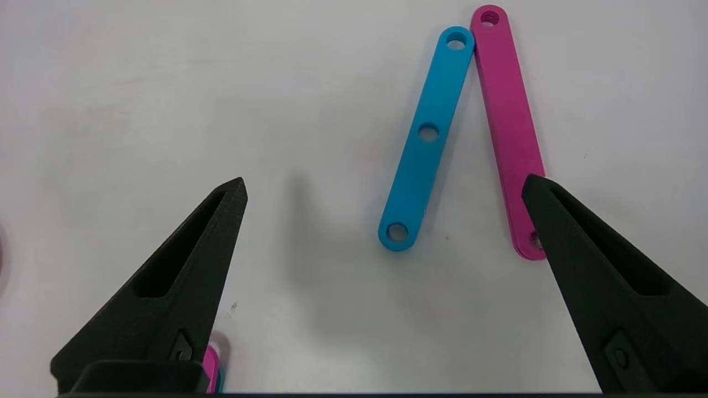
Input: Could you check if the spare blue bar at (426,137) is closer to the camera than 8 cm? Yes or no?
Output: no
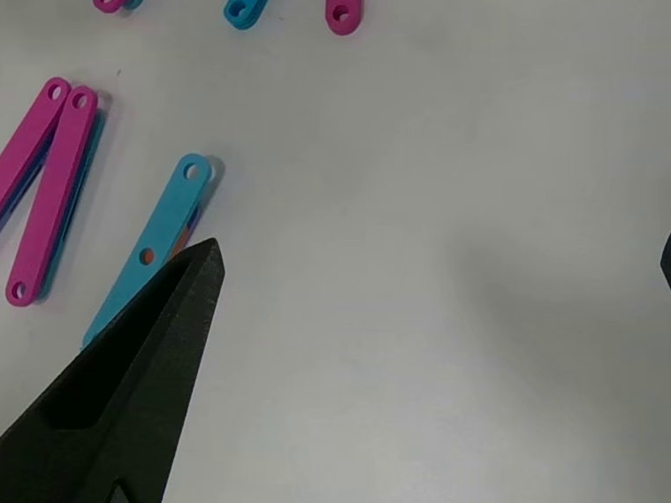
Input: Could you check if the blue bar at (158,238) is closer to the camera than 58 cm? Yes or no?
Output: yes
